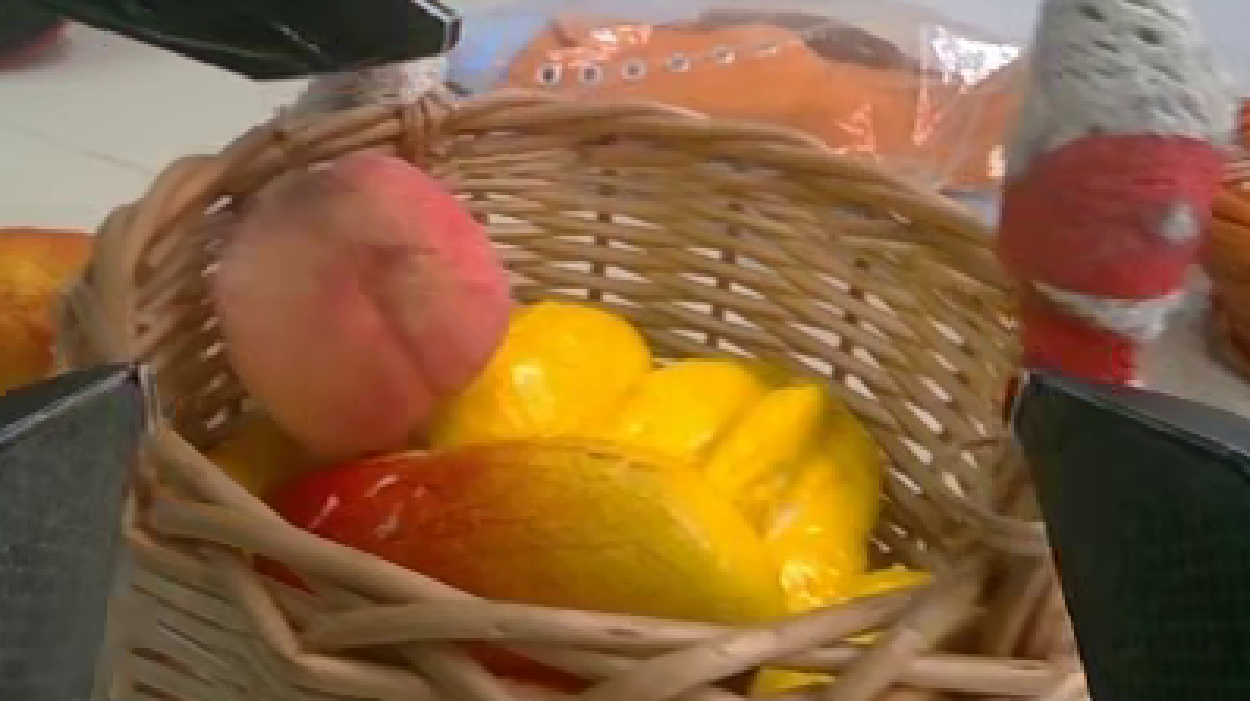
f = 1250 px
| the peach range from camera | 10 inches. |
